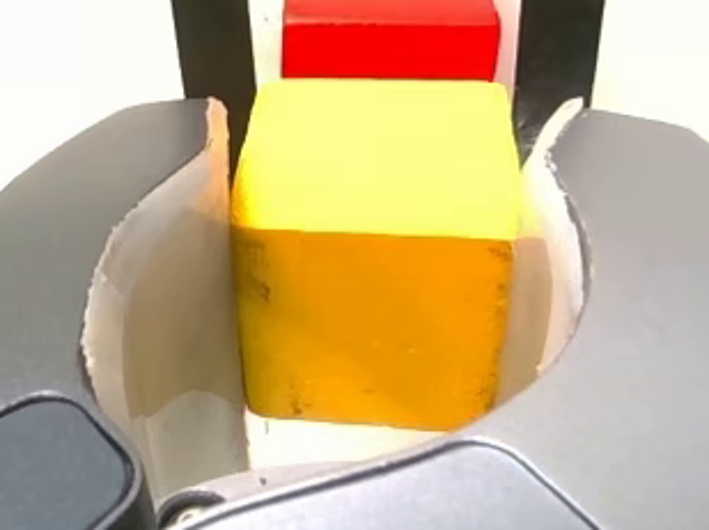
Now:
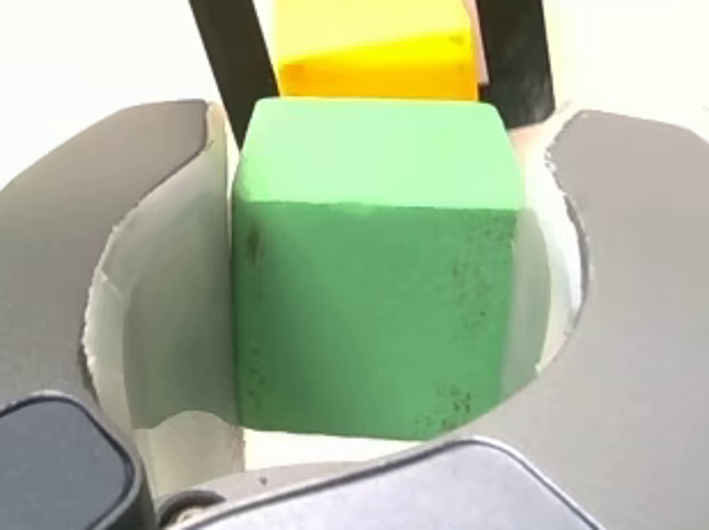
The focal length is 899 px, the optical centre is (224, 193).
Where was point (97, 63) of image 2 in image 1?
[45, 52]
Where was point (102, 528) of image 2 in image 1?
on the gripper
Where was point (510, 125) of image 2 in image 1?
hidden
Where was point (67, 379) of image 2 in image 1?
on the gripper
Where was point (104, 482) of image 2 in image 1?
on the gripper
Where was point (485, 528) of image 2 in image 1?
on the gripper
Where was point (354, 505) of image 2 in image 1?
on the gripper
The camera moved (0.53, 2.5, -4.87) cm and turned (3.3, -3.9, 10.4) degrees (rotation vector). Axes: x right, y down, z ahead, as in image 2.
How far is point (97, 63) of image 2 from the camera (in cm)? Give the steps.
Same point in image 1: (45, 52)
Lens distortion: small
Without the rotation = (45, 52) rotated by (-3.3, 3.9, -10.4) degrees = (91, 134)
Disparity in y = 134 - 63 = 71 px
Pixels from centre = 134 - 193 = -59 px
Depth = (focal length * move down - pixels from centre * move ahead) / disparity = (899 * 2.5 - (-59) * (-4.87)) / 71 = (2247.5 - 287.33) / 71 = 1960.17 / 71 = 27.6 cm
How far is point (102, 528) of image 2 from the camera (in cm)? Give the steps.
Same point in image 1: it moves with the camera, so can't triangulate
Depth by eye ≈ 6.5 cm
